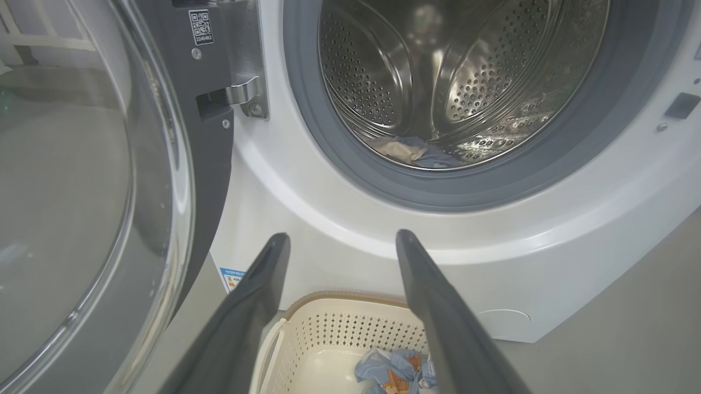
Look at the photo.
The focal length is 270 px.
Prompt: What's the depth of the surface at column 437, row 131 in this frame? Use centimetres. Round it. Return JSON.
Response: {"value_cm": 59}

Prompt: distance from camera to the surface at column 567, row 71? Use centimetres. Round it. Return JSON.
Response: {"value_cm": 43}

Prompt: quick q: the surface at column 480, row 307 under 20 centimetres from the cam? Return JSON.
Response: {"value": false}

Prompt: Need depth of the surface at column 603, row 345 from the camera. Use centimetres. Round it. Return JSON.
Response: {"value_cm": 50}

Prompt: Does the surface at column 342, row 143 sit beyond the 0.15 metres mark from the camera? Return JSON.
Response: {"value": true}

